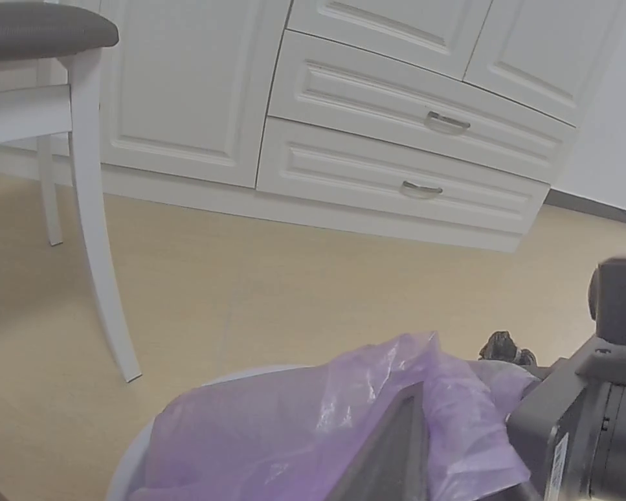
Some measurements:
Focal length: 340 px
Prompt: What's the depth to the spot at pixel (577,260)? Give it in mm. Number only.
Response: 982

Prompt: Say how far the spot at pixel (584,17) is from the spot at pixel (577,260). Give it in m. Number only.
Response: 0.865

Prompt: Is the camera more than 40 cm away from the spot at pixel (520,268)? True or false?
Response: True.

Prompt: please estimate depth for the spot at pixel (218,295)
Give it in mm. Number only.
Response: 642

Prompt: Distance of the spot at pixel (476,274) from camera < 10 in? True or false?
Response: False.

